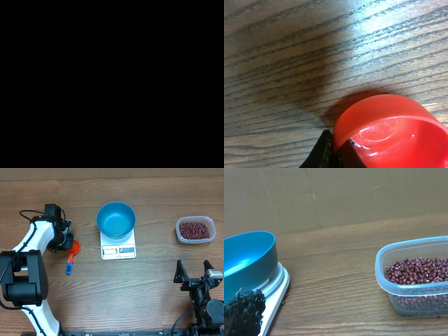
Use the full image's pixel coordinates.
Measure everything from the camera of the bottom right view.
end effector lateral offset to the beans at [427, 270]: right: 10.2 cm
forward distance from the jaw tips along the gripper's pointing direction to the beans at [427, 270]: 18.5 cm
